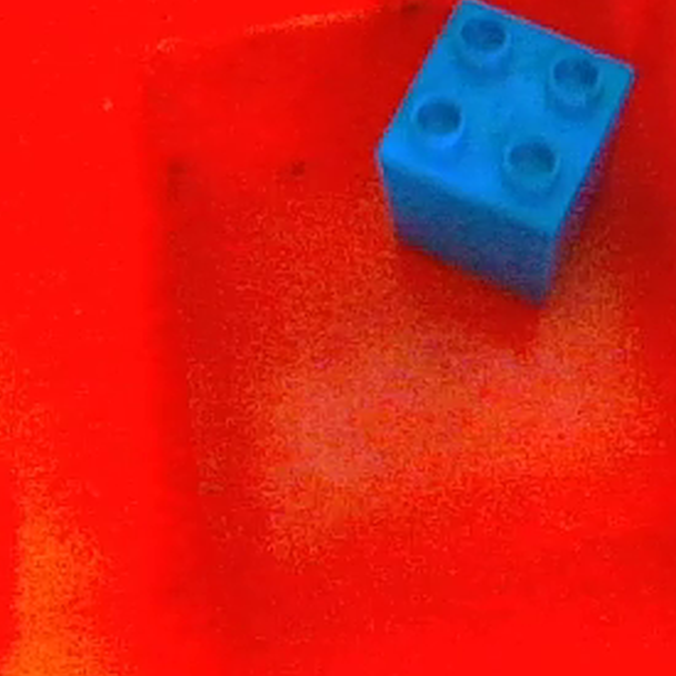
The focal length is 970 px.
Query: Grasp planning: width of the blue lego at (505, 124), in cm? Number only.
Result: 3.3
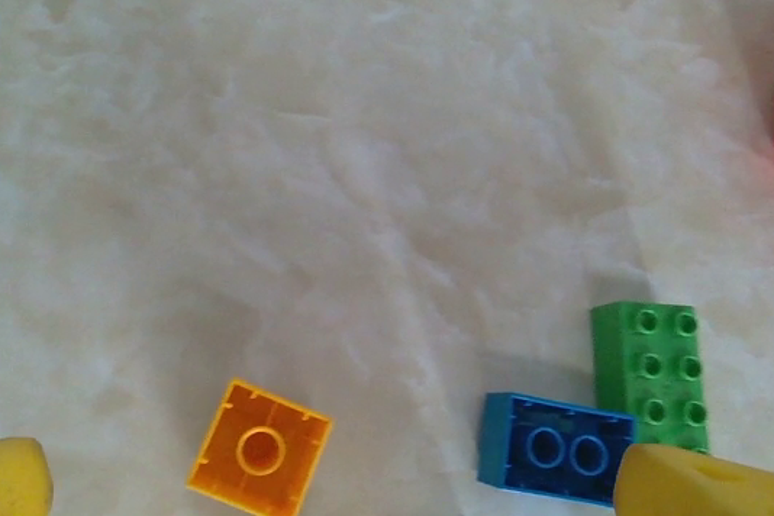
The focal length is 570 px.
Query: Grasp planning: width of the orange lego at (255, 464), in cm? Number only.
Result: 3.2
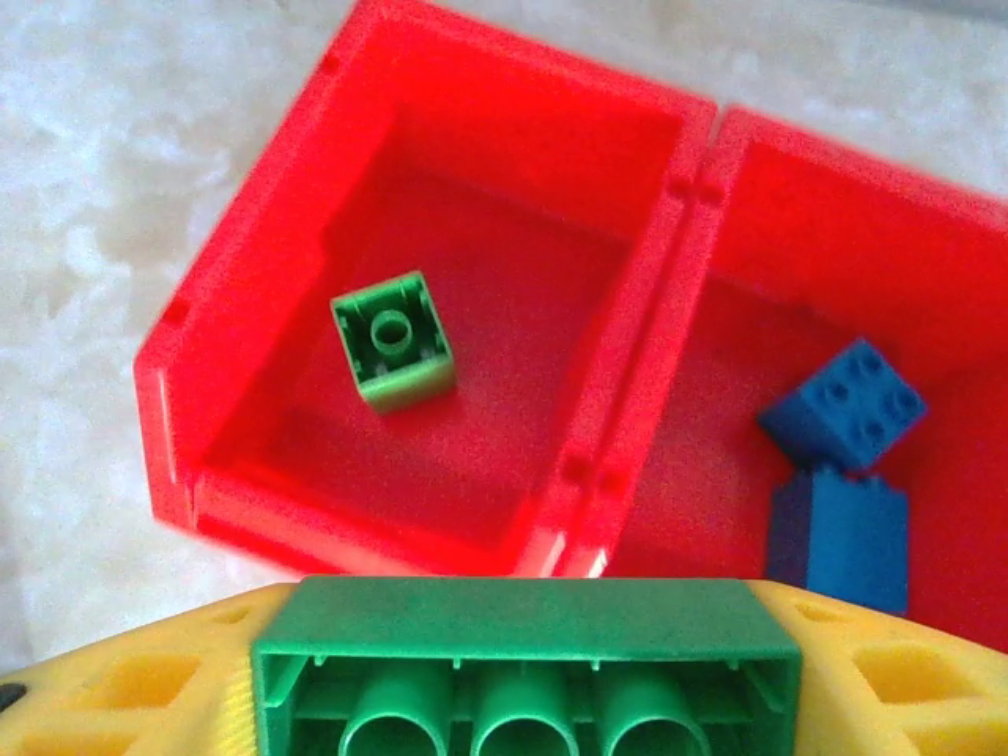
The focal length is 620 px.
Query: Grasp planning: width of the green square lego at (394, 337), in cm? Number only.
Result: 3.2
